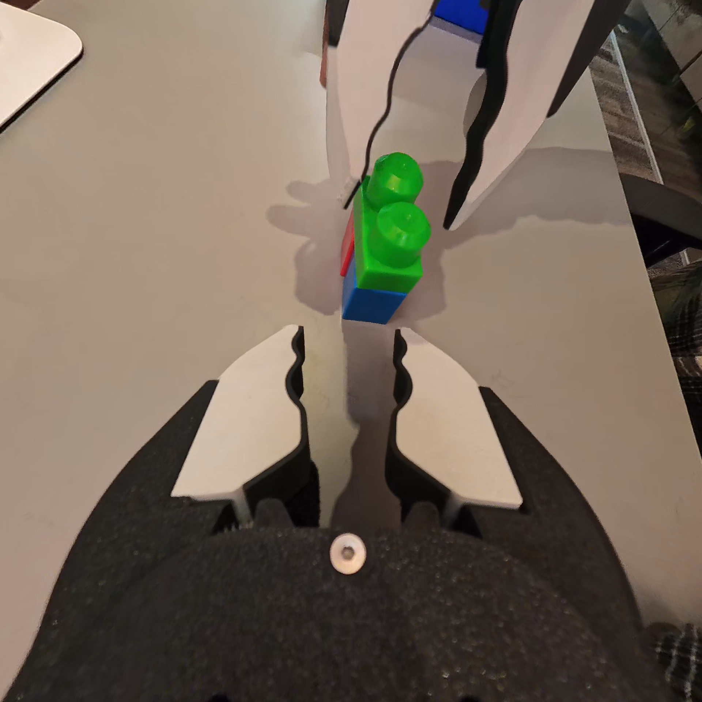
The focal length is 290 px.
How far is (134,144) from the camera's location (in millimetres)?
213

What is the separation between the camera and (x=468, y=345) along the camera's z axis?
21.1cm

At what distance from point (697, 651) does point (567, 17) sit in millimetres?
265

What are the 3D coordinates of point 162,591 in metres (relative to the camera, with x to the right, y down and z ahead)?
(-0.028, 0.036, 0.045)

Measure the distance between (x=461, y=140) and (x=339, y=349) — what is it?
0.270m

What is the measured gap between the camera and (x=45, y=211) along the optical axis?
0.181m

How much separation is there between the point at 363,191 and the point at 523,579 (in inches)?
6.68

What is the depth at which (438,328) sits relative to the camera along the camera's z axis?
211mm

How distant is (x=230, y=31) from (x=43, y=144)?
0.212 meters

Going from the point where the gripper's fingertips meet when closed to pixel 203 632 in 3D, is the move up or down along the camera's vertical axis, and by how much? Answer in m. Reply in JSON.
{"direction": "down", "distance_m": 0.049}

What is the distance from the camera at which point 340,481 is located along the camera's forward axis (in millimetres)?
161

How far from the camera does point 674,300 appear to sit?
0.335 metres

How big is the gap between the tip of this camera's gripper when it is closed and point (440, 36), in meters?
0.461

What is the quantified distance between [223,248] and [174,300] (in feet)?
0.159

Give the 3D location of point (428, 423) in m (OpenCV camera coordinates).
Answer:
(0.021, 0.020, 0.079)

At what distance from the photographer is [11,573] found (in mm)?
122

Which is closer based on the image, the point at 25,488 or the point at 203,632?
the point at 203,632

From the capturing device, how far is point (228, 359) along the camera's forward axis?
17.2 cm

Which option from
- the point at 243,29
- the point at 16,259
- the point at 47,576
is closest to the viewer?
the point at 47,576

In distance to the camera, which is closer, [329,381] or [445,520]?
[445,520]

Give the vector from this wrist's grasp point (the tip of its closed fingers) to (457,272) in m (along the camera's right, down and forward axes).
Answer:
(0.085, -0.052, 0.090)

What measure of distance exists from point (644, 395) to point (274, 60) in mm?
437

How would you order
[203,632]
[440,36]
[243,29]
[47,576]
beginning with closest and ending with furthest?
1. [203,632]
2. [47,576]
3. [243,29]
4. [440,36]

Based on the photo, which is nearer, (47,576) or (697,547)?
(47,576)

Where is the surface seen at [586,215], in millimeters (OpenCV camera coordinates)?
(238, -137, 298)

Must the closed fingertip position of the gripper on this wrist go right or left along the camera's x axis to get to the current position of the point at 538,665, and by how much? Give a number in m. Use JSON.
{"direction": "right", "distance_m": 0.025}

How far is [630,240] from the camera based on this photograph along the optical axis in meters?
0.298
